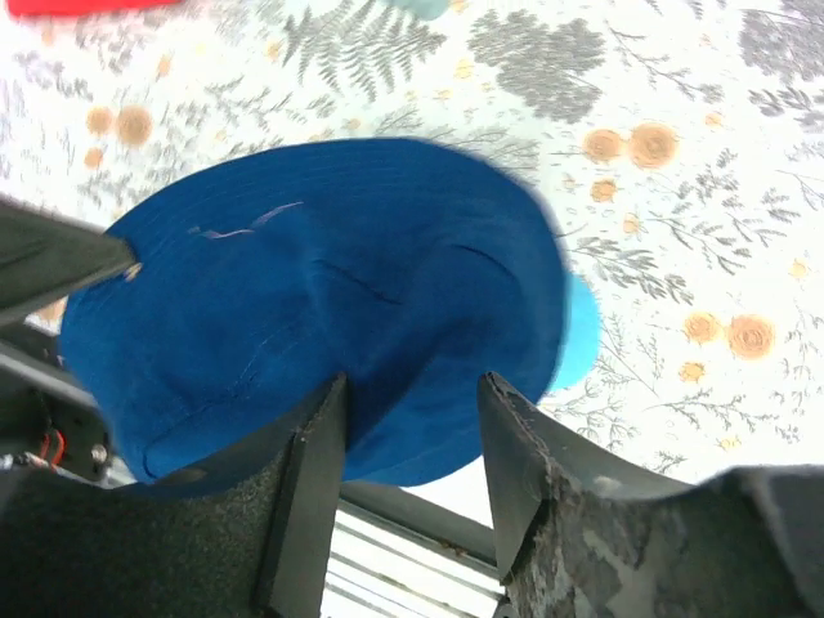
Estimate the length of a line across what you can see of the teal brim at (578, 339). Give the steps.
Actual size: about 6.6 cm
Opposite edges: (570, 386), (588, 286)
Apparent size = sqrt((588 - 570)^2 + (386 - 286)^2) = 102 px
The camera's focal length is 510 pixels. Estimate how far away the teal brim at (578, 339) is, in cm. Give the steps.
Depth = focal length * actual size / apparent size = 510 * 6.6 / 102 = 33.0 cm
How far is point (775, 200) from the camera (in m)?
0.42
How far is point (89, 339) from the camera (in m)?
0.24
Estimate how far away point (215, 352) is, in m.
0.22
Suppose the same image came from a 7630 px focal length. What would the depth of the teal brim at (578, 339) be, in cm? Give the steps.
Depth = focal length * actual size / apparent size = 7630 * 6.6 / 102 = 493.7 cm
